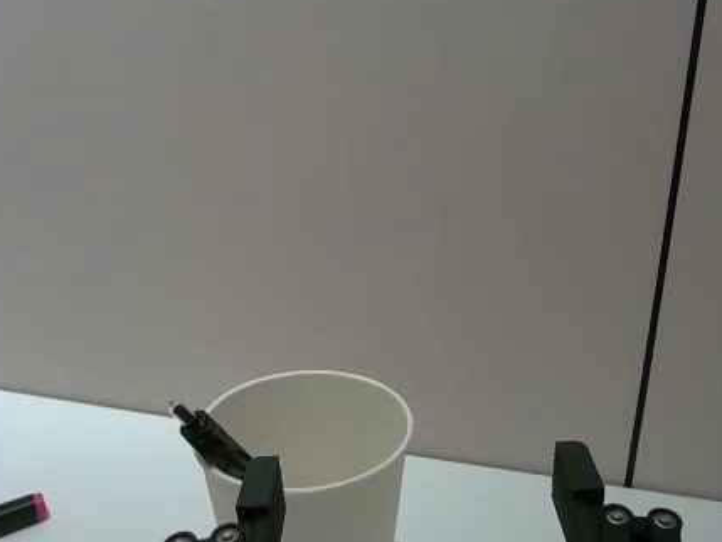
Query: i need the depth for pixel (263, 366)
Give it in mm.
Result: About 459 millimeters.
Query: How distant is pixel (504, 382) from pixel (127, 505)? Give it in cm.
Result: Just about 24.0 centimeters.
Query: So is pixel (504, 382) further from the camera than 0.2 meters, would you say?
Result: Yes
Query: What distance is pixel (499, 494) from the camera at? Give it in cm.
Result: That's 40.4 centimeters.
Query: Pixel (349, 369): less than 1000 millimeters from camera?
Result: Yes
